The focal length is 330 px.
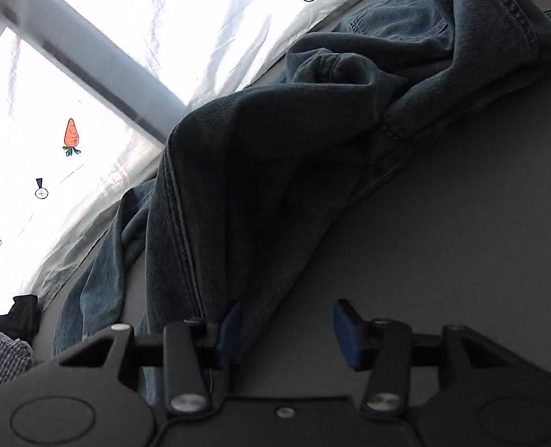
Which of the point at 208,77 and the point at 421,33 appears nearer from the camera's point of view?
the point at 421,33

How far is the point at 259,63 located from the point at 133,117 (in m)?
0.208

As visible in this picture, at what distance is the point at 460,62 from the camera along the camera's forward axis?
162 millimetres

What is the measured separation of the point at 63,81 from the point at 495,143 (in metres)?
0.531

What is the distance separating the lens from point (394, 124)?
20.2cm

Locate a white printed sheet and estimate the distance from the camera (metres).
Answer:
[148, 25], 0.380 metres

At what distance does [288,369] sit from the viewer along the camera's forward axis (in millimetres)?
215

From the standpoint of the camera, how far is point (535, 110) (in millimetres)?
183

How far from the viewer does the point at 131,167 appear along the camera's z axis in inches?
20.89

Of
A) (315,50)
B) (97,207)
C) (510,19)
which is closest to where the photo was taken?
(510,19)

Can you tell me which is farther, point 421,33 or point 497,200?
point 421,33

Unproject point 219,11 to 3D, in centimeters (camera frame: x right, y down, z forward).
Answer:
(-8.2, -29.9, 40.0)

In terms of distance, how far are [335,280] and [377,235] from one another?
0.043 metres

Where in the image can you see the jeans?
[283, 146]

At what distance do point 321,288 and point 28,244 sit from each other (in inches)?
25.78

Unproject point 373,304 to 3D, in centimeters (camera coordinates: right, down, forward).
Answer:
(6.2, 5.2, 20.3)

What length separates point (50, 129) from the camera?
435 millimetres

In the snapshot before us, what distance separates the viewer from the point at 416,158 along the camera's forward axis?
0.234 meters

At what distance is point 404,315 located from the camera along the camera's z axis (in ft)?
0.612
